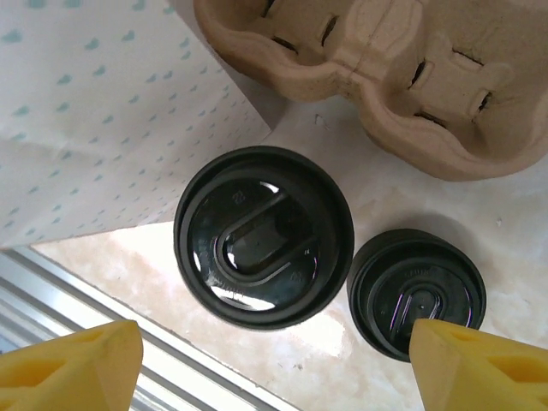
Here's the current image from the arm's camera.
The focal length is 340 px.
In this shot, the vertical image direction of the takeout coffee @ (x=264, y=248) with respect to the paper bag @ (x=86, y=128) is down.
For the takeout coffee @ (x=264, y=248) to get to the paper bag @ (x=86, y=128), it must be dragged across the image to the left.
the depth move for the takeout coffee @ (x=264, y=248) to reach the paper bag @ (x=86, y=128), relative to the camera, is closer
